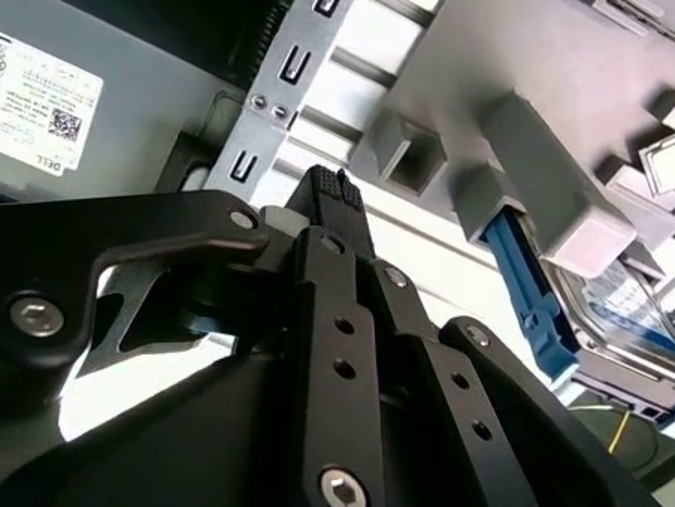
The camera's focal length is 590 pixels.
Question: Which is farther from the spot the photo was taken from, point (170,338) or the disk at (620,322)? Tell me briefly.
Answer: The disk at (620,322), I'd say.

Question: From where the camera stands, is point (120,90) or the grey holder at (551,181) closer? Answer in a sentence.
Answer: Point (120,90) is nearer.

Question: Along the viewing direction, how far away is point (199,33) in millimeters? Answer in a sentence.
Answer: I'd say 216 mm.

Question: Does point (73,11) lie beyond 70 mm of the camera? Write 1 for yes and 0 for no.
Answer: 1

Question: Let me know whether point (100,74) is farther from the camera than 100 mm. Write 1 for yes and 0 for no.
Answer: 1

